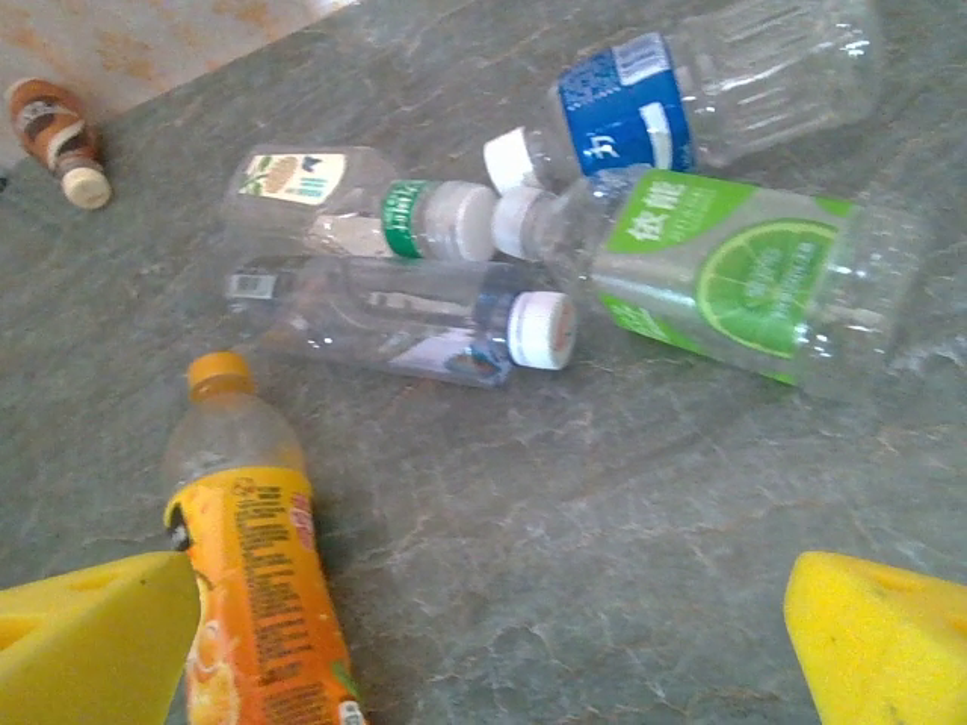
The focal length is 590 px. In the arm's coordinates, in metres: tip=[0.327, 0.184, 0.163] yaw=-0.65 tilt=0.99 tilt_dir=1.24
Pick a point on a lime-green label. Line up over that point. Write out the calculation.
Lime-green label: at (741, 280)
Spot straight below the gripper: (667, 619)
Error right in the picture: about 0.046 m
Error up in the picture: about 0.098 m
Picture right, in the arm's axes = (cos(yaw), sin(yaw)) = (cos(-0.65), sin(-0.65)) = (0.796, -0.605)
Picture up, in the arm's axes = (-sin(yaw), cos(yaw)) = (0.605, 0.796)
Move = error right * picture right + error up * picture up = 0.046 * (0.796, -0.605) + 0.098 * (0.605, 0.796) = (0.096, 0.050) m
Goal = tip + move = (0.327, 0.184) + (0.096, 0.050) = (0.423, 0.234) m
Length of the move = sqrt(0.096^2 + 0.050^2) = 0.108 m
Lined up before moving (within 0.02 m)? 0.108 >= 0.02, so no
